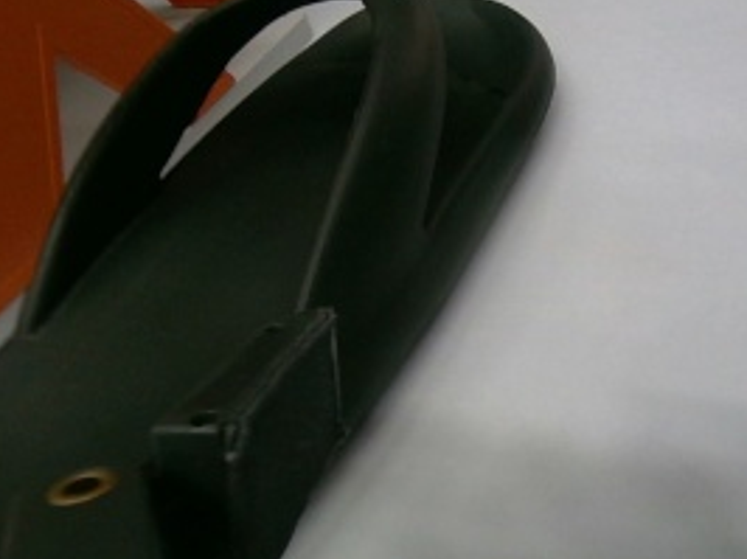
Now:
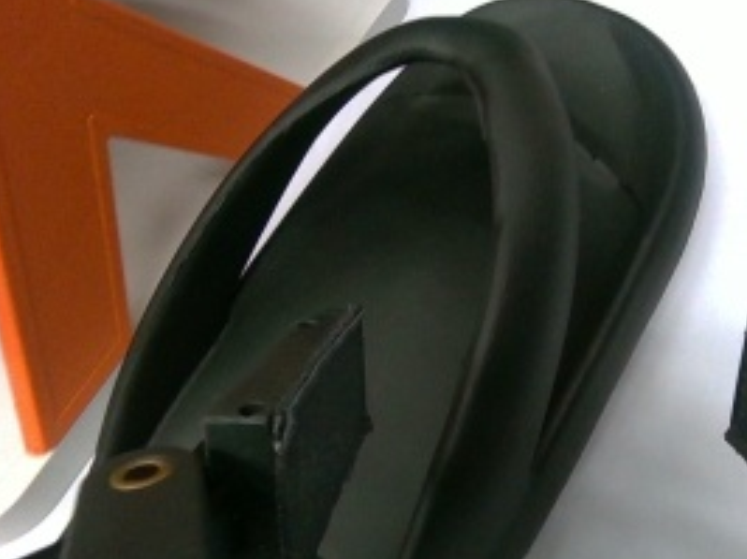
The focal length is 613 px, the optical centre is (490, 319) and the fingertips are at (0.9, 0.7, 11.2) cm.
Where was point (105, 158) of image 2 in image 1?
[51, 69]
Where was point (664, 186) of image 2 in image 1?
[518, 83]
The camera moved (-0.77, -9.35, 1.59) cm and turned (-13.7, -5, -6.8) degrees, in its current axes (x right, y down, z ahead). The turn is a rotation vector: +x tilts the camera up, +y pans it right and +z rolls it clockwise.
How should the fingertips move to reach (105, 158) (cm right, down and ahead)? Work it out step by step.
Same point in image 1: (51, 69)
Lens distortion: small
Without the rotation = (51, 69) rotated by (13.7, 5, 6.8) degrees = (114, -157)
Parallax in y = -157 - 158 = -315 px
Pixels from centre = -157 - 319 = -476 px
Depth = (focal length × move down - pixels from centre × move ahead) / parallax = (613 × (-9.35) - (-476) × 1.59) / (-315) = (-5731.55 - (-756.84)) / (-315) = -4974.71 / (-315) = 15.8 cm
Right of the camera = (x - centre x) × depth / focal length = (105 - 490) × 15.8 / 613 = -9.9 cm
Down from the camera = (y - centre y) × depth / focal length = (158 - 319) × 15.8 / 613 = -4.1 cm
Offset = (right, down, depth) - fingertips = (-9.9, -4.1, 15.8) - (0.9, 0.7, 11.2) = (-10.8, -4.8, 4.6) cm
If I closed now, would that point be between the fingertips? no
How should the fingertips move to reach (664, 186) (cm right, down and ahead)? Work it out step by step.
Same point in image 1: (518, 83)
Lens distortion: small
Without the rotation = (518, 83) rotated by (13.7, 5, 6.8) degrees = (621, -100)
Parallax in y = -100 - 186 = -286 px
Pixels from centre = -100 - 319 = -419 px
Depth = (focal length × move down - pixels from centre × move ahead) / parallax = (613 × (-9.35) - (-419) × 1.59) / (-286) = (-5731.55 - (-666.21)) / (-286) = -5065.34 / (-286) = 17.7 cm
Right of the camera = (x - centre x) × depth / focal length = (664 - 490) × 17.7 / 613 = 5.0 cm
Down from the camera = (y - centre y) × depth / focal length = (186 - 319) × 17.7 / 613 = -3.8 cm
Offset = (right, down, depth) - fingertips = (5.0, -3.8, 17.7) - (0.9, 0.7, 11.2) = (4.1, -4.5, 6.5) cm
If I closed now, would that point be between the fingertips? no
